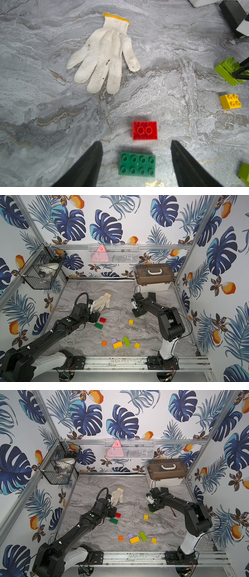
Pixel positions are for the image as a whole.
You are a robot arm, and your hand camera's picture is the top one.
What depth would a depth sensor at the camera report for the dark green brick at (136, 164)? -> 18.7 centimeters
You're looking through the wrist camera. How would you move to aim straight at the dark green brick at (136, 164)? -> left by 0.1 centimeters, then down by 10.9 centimeters
